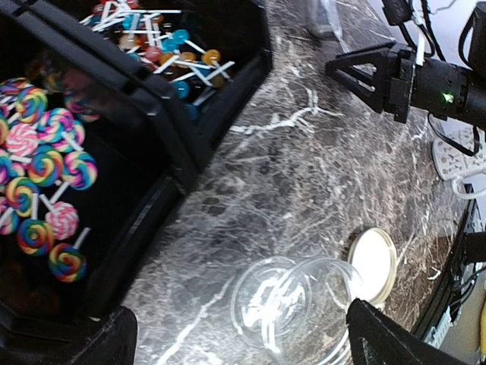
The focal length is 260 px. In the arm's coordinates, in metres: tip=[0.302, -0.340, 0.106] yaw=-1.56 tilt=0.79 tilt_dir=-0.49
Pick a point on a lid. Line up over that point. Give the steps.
Lid: pixel (373, 251)
Going straight down, the gripper lands at: (185, 290)
Offset right in the picture ≈ 0.204 m
Offset up in the picture ≈ 0.020 m
Picture right, in the arm's axes = (cos(yaw), sin(yaw)) = (cos(-1.56), sin(-1.56)) = (0.011, -1.000)
Picture up, in the arm's axes = (-sin(yaw), cos(yaw)) = (1.000, 0.011)
Move = offset right × picture right + offset up × picture up = 0.204 × (0.011, -1.000) + 0.020 × (1.000, 0.011) = (0.022, -0.204) m
New position = tip + move = (0.302, -0.340) + (0.022, -0.204) = (0.324, -0.544) m
Length of the move = √(0.022² + (-0.204)²) = 0.205 m
Lined up before moving (within 0.02 m)? 0.205 ≥ 0.02, so no
